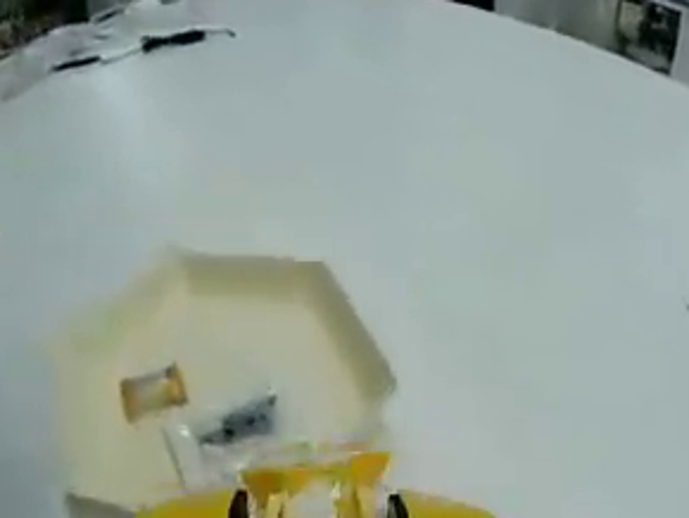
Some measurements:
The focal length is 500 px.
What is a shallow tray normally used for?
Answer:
It is used for holding or carrying small items together.
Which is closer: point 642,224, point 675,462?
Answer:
Point 675,462
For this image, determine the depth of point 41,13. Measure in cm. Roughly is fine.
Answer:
410cm
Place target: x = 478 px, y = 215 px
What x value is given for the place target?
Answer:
The place target's x value is 478 px.
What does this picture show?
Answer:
A yellow gripper is at the bottom edge of a view of a white table, where a shallow cream tray holds a small orange-and-clear packet and a clear bag with dark contents.
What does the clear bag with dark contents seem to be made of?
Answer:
Transparent plastic
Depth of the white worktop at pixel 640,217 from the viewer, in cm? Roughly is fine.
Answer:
44cm
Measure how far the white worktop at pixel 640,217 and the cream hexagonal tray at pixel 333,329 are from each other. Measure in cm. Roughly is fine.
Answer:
34cm
